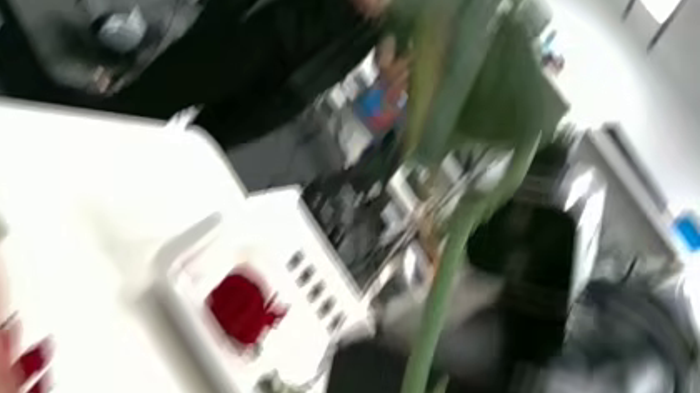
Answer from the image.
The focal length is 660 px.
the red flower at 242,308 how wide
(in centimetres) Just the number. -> 7.0
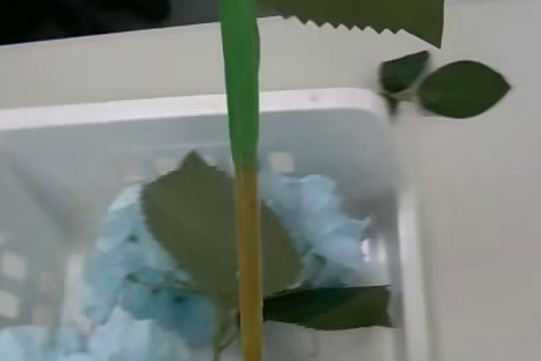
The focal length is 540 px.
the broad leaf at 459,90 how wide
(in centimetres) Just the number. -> 6.5
